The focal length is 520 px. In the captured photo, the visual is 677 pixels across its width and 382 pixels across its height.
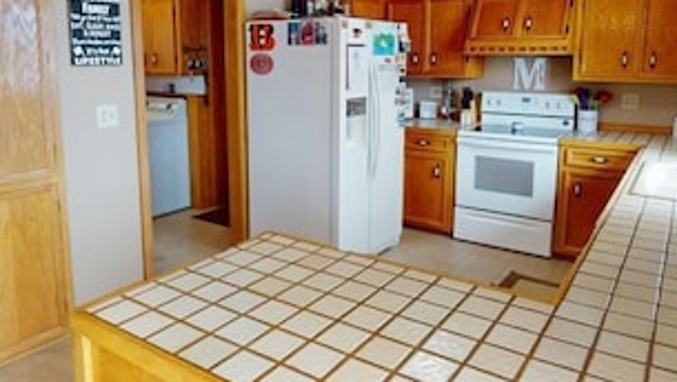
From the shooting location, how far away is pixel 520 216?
3.82 meters

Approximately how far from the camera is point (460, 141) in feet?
13.0

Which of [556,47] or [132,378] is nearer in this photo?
[132,378]

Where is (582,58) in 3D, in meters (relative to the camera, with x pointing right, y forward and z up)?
(1.77, 3.69, 0.97)

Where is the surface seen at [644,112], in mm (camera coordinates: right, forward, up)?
(2295, 3864, 610)

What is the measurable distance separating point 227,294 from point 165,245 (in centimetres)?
300

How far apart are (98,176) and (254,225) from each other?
1262mm

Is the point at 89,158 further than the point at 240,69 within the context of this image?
No

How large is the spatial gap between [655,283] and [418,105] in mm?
3484

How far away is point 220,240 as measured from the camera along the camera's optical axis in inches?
166

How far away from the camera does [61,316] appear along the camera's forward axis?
2.78 metres

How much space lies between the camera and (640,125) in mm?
3897

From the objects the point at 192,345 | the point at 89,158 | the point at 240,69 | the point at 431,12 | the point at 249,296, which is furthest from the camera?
the point at 431,12

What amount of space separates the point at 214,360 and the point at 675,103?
155 inches

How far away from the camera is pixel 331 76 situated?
10.5 feet

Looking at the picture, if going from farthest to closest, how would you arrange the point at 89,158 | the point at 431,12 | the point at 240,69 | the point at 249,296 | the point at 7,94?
1. the point at 431,12
2. the point at 240,69
3. the point at 89,158
4. the point at 7,94
5. the point at 249,296

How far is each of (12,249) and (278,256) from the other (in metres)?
1.67

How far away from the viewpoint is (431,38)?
429 cm

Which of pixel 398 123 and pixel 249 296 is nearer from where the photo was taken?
pixel 249 296

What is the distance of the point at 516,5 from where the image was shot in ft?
12.7

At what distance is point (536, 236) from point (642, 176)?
1336 millimetres

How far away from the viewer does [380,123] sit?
3.62 meters

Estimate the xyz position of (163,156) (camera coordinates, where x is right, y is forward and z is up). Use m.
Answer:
(-1.57, 4.71, 0.34)
